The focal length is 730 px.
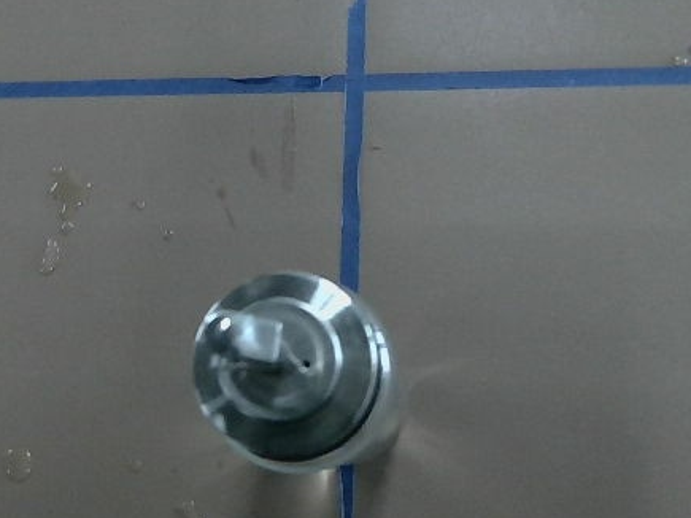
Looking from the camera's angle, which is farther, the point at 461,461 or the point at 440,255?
the point at 440,255

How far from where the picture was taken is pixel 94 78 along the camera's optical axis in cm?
39.4

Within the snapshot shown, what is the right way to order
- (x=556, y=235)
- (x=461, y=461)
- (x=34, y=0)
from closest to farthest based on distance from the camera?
(x=461, y=461)
(x=556, y=235)
(x=34, y=0)

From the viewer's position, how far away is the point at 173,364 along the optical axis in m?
0.350

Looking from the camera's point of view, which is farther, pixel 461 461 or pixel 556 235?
pixel 556 235

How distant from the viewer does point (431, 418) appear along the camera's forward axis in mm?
338

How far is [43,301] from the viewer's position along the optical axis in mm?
361

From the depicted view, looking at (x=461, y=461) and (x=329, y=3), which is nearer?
(x=461, y=461)

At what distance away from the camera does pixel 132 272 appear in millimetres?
363

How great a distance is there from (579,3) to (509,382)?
20.4 cm

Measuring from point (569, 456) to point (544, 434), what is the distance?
0.047 feet

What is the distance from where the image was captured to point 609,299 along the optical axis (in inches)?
13.75

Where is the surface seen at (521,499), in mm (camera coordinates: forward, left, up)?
(327, -78, -106)

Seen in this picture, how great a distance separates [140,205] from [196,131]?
0.160 ft

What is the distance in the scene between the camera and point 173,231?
0.368m

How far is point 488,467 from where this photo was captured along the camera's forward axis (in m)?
0.331

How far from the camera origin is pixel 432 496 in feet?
1.080

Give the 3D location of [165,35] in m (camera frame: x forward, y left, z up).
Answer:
(0.399, 0.098, 0.122)

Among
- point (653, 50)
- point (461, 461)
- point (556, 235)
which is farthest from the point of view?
point (653, 50)

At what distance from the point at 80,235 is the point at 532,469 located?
24.5cm

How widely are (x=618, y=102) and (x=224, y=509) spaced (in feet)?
0.906

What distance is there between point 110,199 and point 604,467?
0.884ft

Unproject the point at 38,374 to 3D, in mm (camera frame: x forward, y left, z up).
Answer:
(351, 148, -56)
